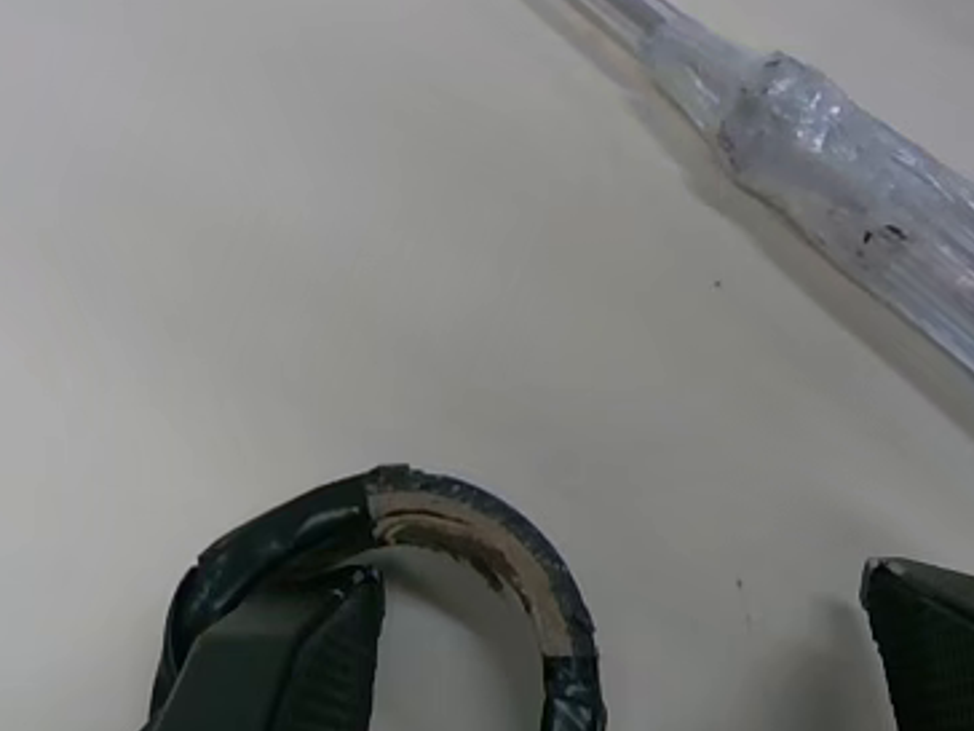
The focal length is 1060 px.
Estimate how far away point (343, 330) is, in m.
0.114
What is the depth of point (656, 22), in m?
0.126
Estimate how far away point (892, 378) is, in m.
0.115
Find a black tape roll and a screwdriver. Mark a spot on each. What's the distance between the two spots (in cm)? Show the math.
Black tape roll: at (397, 504), depth ≈ 10.4 cm
Screwdriver: at (879, 204), depth ≈ 11.4 cm
Offset across the image ≈ 6.1 cm
Depth offset = 11.4 − 10.4 = 1.0 cm
Straight-line distance = √(offset across the image² + depth offset²) = √(6.1² + 1.0²) = 6.2 cm
